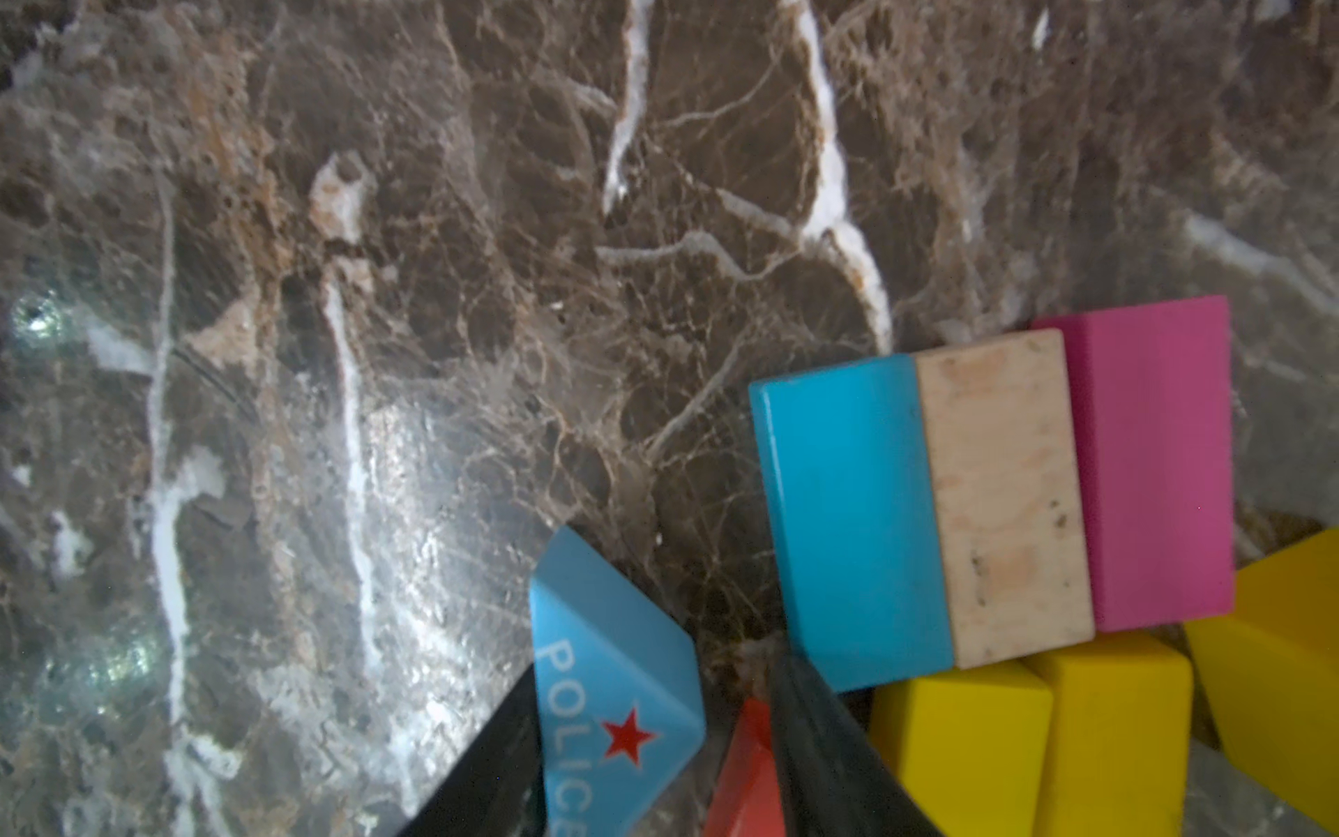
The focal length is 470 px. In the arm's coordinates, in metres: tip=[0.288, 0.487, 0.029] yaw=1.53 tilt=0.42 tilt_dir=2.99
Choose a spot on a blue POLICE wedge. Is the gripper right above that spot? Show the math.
Blue POLICE wedge: at (609, 644)
Spot straight below the gripper: (670, 682)
Gap right in the image ≈ -0.011 m
Gap up in the image ≈ 0.016 m
Image right, in the arm's axes = (cos(yaw), sin(yaw)) = (cos(1.53), sin(1.53)) = (0.041, 0.999)
Image up, in the arm's axes = (-sin(yaw), cos(yaw)) = (-0.999, 0.041)
Move = gap right × image right + gap up × image up = -0.011 × (0.041, 0.999) + 0.016 × (-0.999, 0.041) = (-0.016, -0.010) m
Goal = tip + move = (0.288, 0.487) + (-0.016, -0.010) = (0.272, 0.477) m
Length of the move = √((-0.016)² + (-0.010)²) = 0.019 m
Lined up (within 0.02 m)? 0.019 < 0.02, so yes
